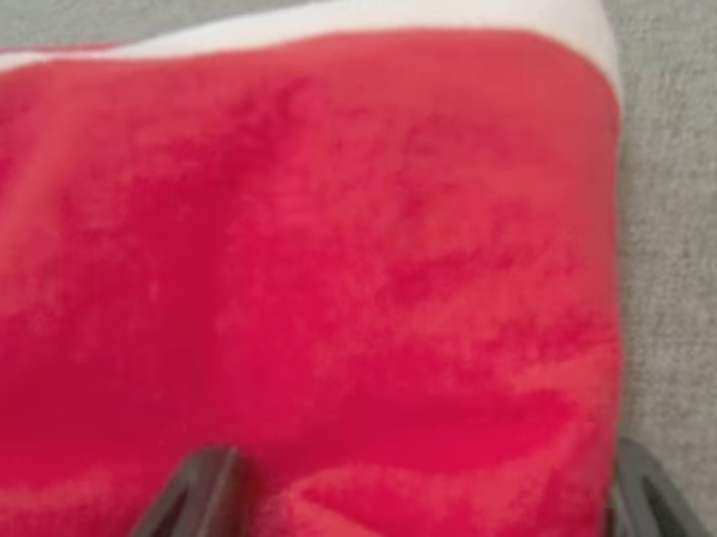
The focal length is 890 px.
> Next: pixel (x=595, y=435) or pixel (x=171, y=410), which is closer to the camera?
pixel (x=595, y=435)
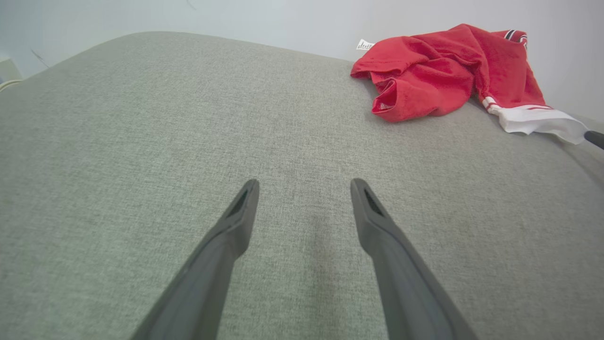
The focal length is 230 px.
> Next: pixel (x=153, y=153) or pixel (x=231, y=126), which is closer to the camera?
pixel (x=153, y=153)
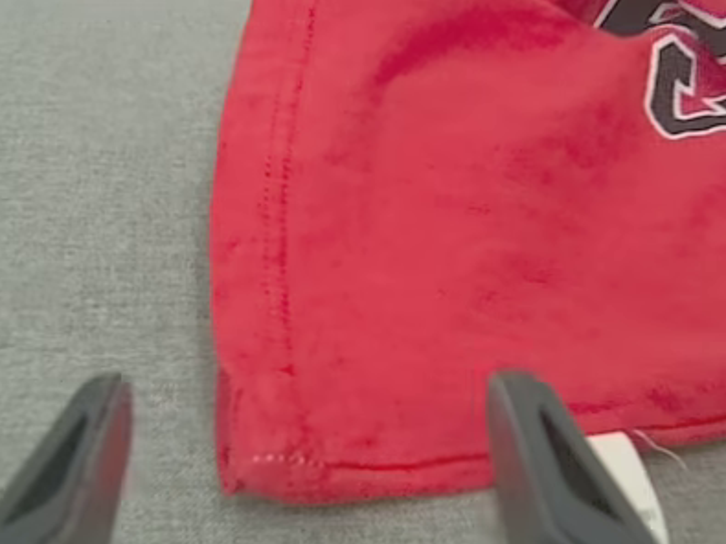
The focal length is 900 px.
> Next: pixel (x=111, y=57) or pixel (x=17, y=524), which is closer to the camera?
pixel (x=17, y=524)
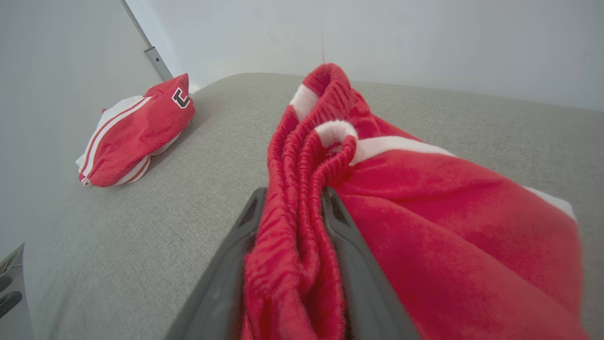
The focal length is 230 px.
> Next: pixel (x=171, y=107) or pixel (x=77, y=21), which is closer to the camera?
pixel (x=171, y=107)
